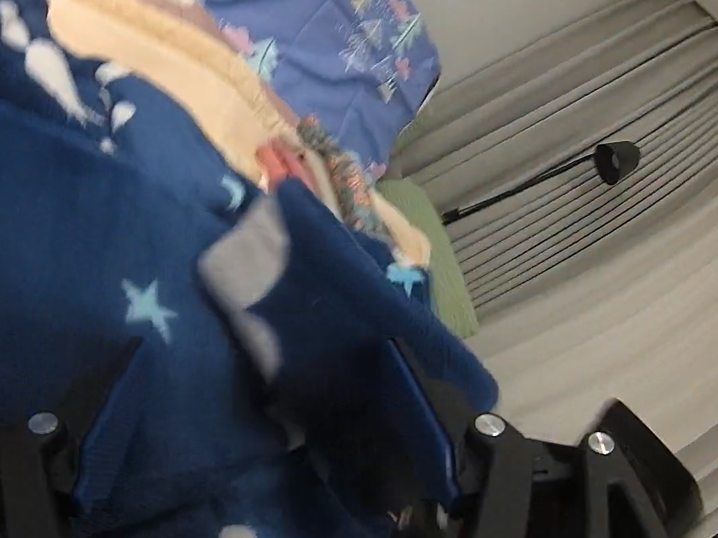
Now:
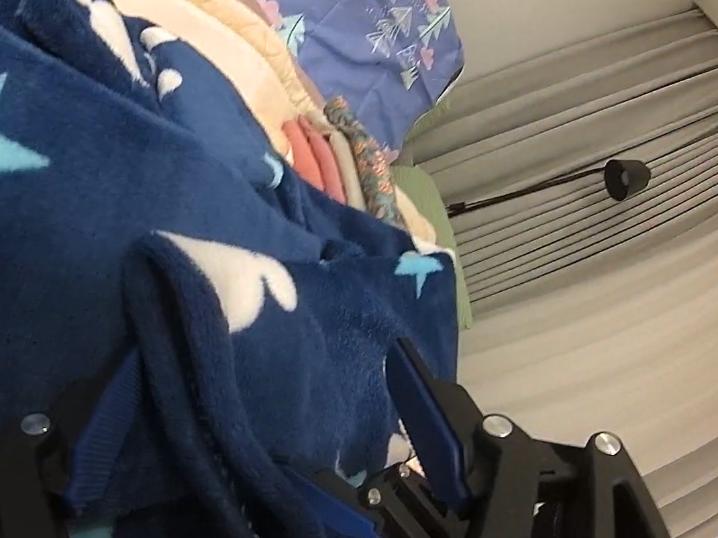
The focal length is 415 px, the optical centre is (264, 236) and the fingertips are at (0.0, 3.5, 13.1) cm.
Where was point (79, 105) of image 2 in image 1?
[13, 139]
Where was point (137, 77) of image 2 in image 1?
[75, 110]
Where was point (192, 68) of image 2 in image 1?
[146, 100]
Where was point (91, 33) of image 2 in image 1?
[23, 74]
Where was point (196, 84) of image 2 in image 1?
[150, 114]
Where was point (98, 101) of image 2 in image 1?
[30, 135]
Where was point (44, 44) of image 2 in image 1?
out of view
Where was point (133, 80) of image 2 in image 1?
[68, 113]
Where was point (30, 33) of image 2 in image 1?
out of view
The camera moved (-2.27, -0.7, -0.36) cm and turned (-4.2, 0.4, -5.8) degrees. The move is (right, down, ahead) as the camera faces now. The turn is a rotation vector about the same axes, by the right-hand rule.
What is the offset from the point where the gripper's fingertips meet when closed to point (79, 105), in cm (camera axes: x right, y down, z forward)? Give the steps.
Match in image 1: (13, 139)
Lens distortion: too large to triangulate
Depth ≈ 11.8 cm
Right of the camera ≈ -5.9 cm
Down from the camera ≈ -4.2 cm
Offset = (right, down, depth) − fingertips = (-5.9, -4.2, 11.8) − (0.0, 3.5, 13.1) = (-5.9, -7.7, -1.3) cm
Between the fingers? no
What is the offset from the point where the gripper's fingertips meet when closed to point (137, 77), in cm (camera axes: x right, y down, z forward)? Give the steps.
Match in image 1: (75, 110)
Lens distortion: too large to triangulate
Depth ≈ 15.6 cm
Right of the camera ≈ -5.2 cm
Down from the camera ≈ -6.5 cm
Offset = (right, down, depth) − fingertips = (-5.2, -6.5, 15.6) − (0.0, 3.5, 13.1) = (-5.2, -10.0, 2.5) cm
Between the fingers? no
